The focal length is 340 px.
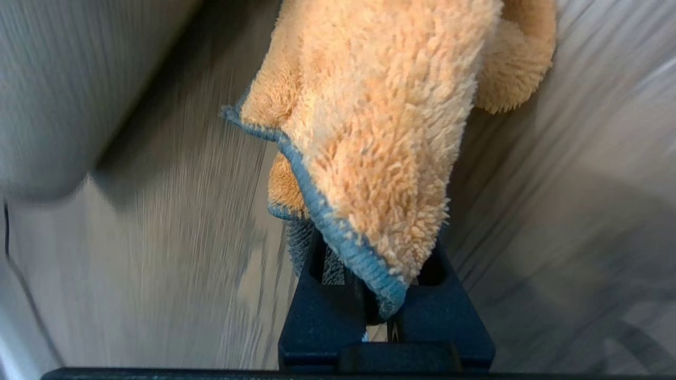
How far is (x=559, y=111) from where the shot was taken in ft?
0.34

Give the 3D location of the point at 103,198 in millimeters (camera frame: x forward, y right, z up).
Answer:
(307, -215, -4)

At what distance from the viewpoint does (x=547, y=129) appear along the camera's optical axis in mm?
106

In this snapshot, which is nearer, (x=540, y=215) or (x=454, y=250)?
(x=540, y=215)

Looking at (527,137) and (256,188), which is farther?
(256,188)

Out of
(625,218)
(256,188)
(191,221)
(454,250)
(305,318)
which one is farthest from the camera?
(191,221)

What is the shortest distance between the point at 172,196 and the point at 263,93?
0.17m

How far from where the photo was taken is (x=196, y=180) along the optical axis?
21.6 cm

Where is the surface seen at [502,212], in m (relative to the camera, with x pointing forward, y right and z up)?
(0.122, 0.059, -0.007)

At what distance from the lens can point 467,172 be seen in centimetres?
12.5

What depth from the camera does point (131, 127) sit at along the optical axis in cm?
24.3

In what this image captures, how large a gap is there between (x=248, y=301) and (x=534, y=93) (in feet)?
0.66

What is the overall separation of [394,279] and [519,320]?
3.38 inches

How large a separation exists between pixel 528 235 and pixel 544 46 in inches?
2.48

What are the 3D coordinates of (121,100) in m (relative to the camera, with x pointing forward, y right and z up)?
(0.195, -0.127, 0.055)

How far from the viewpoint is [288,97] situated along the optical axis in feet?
0.31

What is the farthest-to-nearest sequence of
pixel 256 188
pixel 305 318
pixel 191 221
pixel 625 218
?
pixel 191 221
pixel 256 188
pixel 625 218
pixel 305 318

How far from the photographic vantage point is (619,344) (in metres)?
0.11

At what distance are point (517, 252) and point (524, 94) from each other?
5.7cm

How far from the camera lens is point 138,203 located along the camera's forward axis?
0.27 meters

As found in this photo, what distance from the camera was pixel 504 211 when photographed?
122mm
